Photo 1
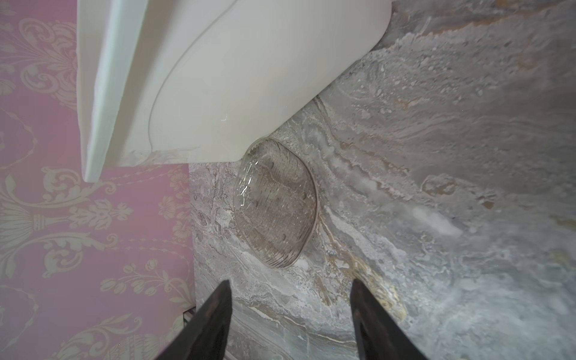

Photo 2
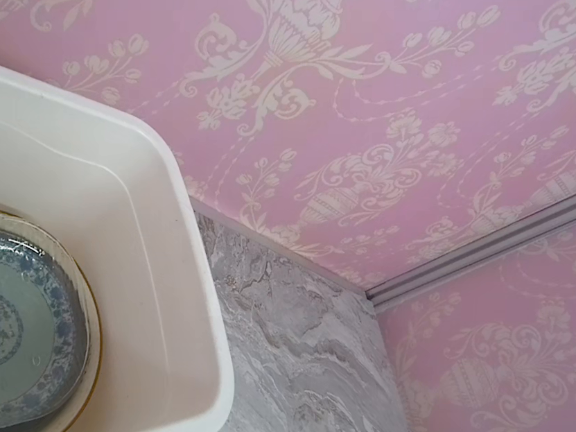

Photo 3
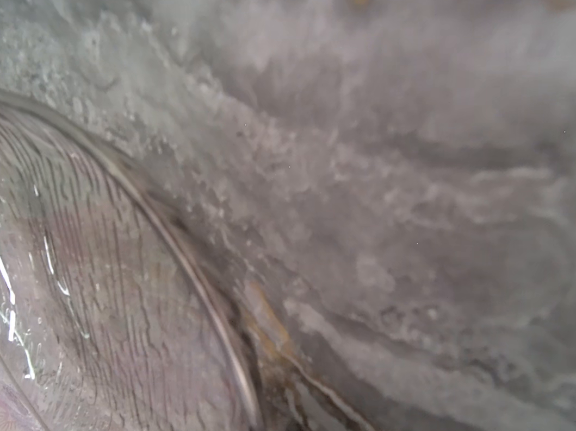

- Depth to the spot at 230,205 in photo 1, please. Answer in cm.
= 35.0
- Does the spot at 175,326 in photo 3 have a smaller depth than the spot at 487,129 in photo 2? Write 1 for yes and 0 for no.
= 1
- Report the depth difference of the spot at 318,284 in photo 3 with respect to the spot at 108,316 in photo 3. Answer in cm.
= -4.9
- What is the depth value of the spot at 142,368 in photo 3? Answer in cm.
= 11.8
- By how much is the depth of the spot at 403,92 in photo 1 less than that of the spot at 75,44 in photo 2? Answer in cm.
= 30.7
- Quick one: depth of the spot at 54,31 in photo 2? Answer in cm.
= 46.5
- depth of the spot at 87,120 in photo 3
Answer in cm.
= 9.0
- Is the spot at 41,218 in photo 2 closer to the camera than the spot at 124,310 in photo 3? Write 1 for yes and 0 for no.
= 0
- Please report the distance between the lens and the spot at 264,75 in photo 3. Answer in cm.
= 6.2
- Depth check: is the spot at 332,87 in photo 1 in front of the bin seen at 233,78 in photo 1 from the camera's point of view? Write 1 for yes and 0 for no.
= 0
